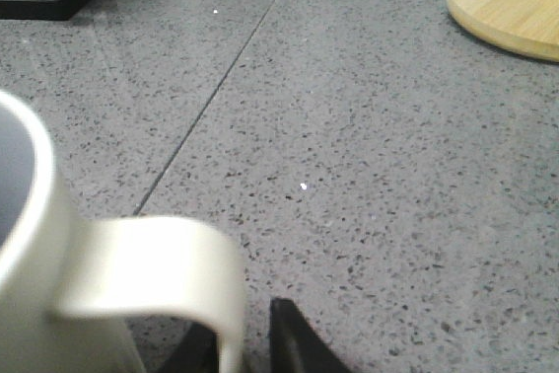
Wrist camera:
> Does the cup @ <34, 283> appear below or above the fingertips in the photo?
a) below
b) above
b) above
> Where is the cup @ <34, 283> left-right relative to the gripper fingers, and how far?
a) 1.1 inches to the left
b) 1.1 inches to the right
a) 1.1 inches to the left
